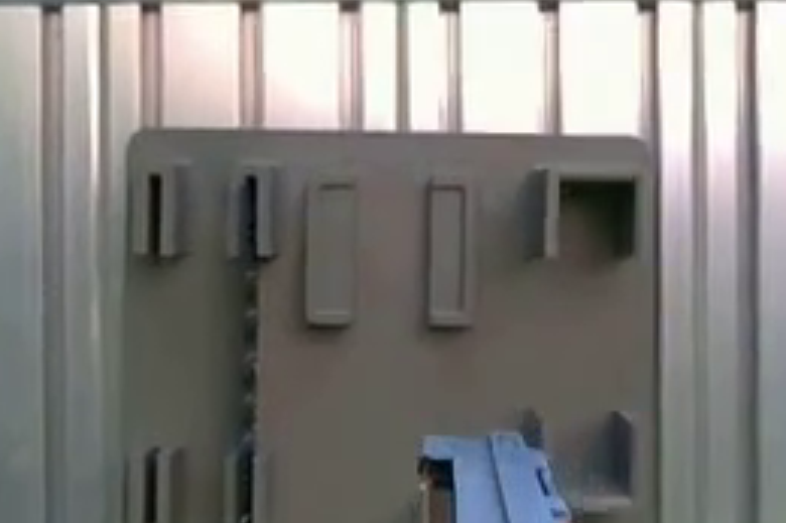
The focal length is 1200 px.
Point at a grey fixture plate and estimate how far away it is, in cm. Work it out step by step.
Pixel: (382, 370)
Edge pixels: (125, 405), (657, 405)
Size in the image = 657 - 125 = 532 px
Physical size ≈ 20.9 cm
Distance = focal length * physical size / size in the image = 1200 * 20.9 / 532 = 47.1 cm
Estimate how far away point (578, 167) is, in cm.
43.6
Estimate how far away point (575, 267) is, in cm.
47.2
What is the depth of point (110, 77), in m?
0.47
